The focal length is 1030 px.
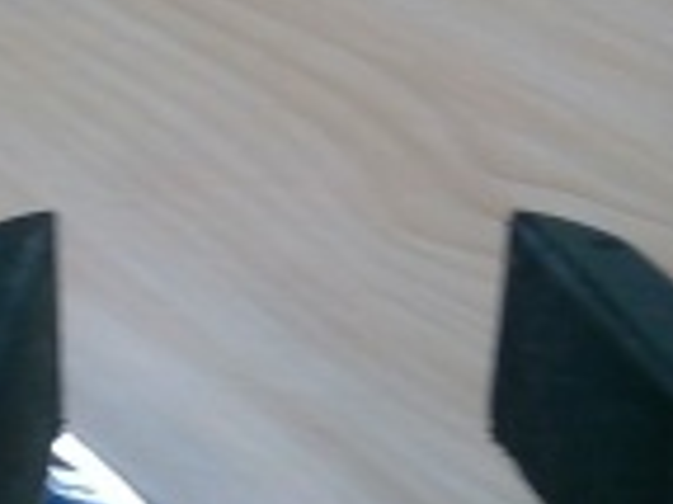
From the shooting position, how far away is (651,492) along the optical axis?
79 millimetres

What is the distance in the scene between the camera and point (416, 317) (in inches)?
8.19

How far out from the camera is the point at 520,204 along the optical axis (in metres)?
0.226

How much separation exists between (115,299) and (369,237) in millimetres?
55

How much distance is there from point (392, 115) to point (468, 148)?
0.020 meters

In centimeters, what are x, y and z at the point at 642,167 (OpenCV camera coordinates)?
(6.6, -1.9, 23.4)

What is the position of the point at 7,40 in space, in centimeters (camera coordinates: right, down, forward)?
(-8.9, -5.7, 26.5)

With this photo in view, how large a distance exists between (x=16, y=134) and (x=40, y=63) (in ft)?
0.088

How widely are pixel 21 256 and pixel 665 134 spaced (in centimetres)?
18.2

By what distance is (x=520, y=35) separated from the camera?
0.263 metres

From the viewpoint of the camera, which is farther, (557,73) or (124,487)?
(557,73)

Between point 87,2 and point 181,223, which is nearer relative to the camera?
point 181,223

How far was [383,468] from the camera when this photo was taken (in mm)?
186

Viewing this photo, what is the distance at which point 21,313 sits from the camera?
0.083 meters

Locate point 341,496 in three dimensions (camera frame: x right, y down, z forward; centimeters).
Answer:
(0.0, 4.3, 18.3)

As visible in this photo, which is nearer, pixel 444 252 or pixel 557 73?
pixel 444 252

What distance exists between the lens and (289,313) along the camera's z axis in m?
0.208

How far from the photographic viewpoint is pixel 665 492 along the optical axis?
0.077 meters

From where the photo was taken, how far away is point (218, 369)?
0.655ft

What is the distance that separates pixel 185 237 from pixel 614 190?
0.303 feet

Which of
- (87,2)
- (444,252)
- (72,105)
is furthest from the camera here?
(87,2)

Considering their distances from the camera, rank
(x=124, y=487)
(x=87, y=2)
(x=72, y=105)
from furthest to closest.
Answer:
(x=87, y=2) > (x=72, y=105) > (x=124, y=487)

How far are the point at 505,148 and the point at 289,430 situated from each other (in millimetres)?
87
